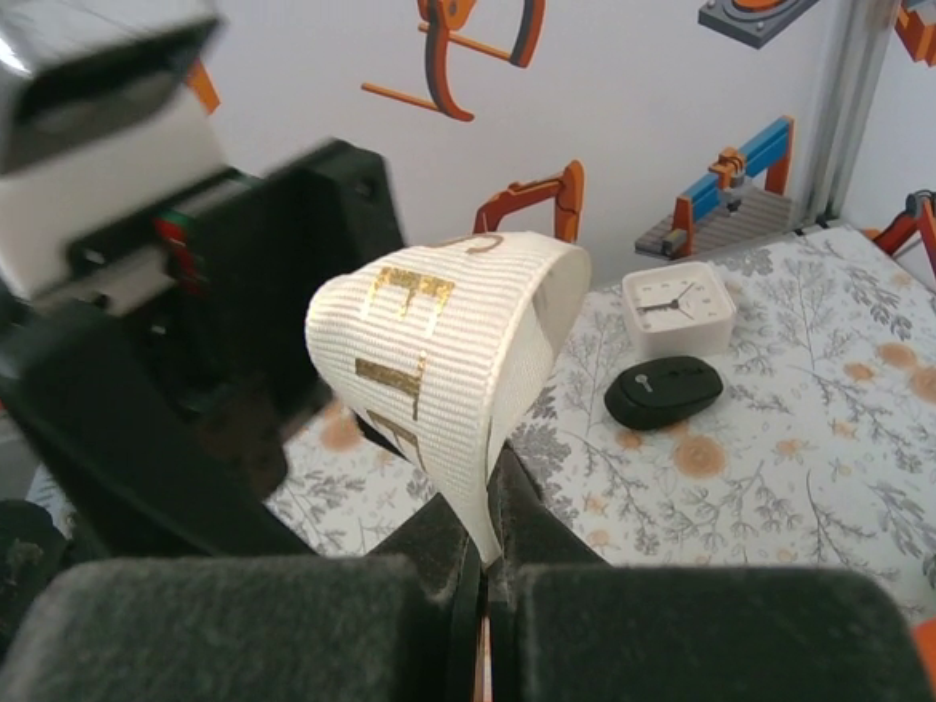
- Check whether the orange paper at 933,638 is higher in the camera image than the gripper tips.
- no
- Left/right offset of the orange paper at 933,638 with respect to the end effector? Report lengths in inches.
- 9.1 in right
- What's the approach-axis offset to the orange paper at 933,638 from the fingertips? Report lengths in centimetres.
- 2.9 cm
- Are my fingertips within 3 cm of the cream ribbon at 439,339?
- no
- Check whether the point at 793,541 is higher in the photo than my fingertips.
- no
